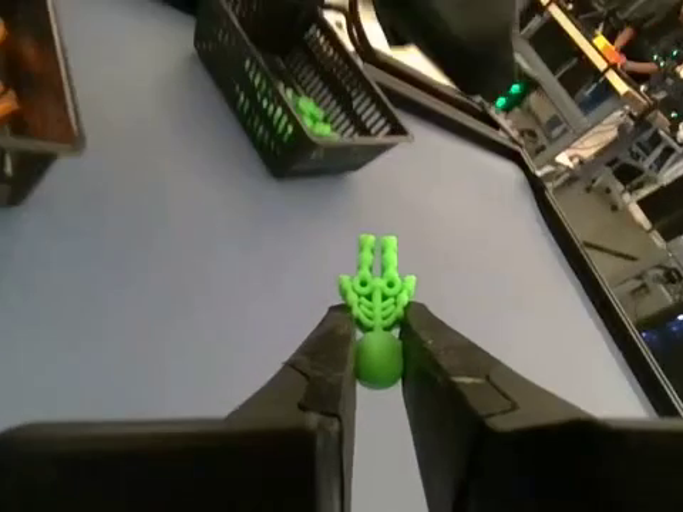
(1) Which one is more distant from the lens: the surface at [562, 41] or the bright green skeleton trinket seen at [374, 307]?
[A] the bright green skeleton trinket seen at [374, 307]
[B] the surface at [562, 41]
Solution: B
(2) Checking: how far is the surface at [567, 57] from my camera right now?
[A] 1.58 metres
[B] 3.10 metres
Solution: B
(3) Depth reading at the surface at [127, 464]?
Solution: 0.03 metres
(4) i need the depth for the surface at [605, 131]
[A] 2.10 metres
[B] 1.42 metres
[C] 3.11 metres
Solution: C
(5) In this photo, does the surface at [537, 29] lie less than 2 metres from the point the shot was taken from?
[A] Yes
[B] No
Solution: B
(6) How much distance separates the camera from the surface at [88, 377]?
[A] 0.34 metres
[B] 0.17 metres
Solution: B
